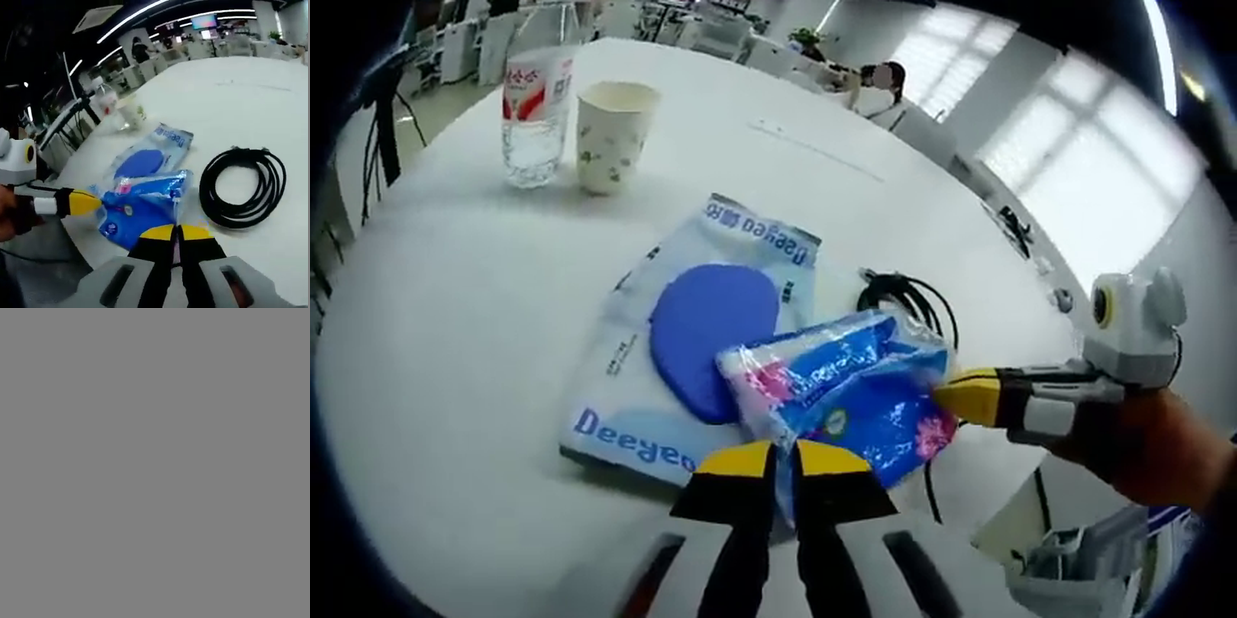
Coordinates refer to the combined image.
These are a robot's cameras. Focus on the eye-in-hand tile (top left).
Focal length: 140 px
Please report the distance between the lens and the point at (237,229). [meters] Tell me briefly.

Close to 0.116 m.

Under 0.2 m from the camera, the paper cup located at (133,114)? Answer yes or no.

no

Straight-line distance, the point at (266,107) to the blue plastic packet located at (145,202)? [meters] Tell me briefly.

Roughly 0.315 m.

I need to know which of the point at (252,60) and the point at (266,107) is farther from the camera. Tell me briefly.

The point at (252,60) is deeper.

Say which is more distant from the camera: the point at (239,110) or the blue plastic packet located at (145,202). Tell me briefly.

The point at (239,110) is deeper.

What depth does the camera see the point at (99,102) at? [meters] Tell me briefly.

It's 0.347 m away.

